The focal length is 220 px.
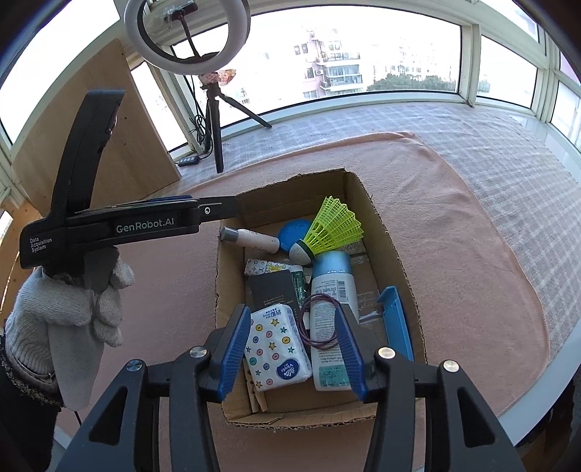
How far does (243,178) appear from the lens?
39.7 centimetres

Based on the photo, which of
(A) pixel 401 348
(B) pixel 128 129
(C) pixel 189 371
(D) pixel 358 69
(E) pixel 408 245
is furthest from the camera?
(D) pixel 358 69

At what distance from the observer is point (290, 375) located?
0.568 feet

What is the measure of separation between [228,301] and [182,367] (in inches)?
6.23

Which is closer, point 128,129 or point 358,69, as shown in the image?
point 128,129

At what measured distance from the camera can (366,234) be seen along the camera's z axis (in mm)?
252

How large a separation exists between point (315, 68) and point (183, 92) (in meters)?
0.338

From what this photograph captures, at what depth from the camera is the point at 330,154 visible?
15.17 inches

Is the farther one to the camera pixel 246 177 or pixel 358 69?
pixel 358 69

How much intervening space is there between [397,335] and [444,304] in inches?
3.39

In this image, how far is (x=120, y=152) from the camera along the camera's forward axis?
0.369m

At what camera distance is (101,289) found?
108 millimetres

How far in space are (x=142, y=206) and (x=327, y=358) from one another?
0.594ft

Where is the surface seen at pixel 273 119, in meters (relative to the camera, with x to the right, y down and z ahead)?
(-0.046, -0.341, 0.503)

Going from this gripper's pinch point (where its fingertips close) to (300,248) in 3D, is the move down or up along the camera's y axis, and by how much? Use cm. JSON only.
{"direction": "up", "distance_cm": 4.0}

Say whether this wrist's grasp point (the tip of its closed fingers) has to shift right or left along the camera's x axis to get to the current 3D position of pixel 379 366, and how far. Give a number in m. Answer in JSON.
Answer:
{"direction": "right", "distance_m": 0.031}

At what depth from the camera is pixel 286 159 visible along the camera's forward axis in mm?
400

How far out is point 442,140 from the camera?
36.6 centimetres

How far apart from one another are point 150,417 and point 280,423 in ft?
0.404

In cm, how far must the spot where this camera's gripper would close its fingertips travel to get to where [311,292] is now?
10.0

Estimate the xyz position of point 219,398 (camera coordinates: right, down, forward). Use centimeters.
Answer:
(-2.5, 5.0, 6.2)

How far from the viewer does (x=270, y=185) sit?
27.1 centimetres

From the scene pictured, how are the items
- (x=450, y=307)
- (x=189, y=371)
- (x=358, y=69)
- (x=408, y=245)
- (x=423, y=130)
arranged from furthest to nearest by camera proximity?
1. (x=358, y=69)
2. (x=423, y=130)
3. (x=408, y=245)
4. (x=450, y=307)
5. (x=189, y=371)

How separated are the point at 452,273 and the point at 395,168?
0.203m

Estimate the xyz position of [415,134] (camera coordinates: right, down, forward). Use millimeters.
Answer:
(258, -245, 369)

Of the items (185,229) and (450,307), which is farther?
(450,307)

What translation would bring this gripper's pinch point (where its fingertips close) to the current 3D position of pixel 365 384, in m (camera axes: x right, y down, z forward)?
(0.024, 0.010, -0.064)
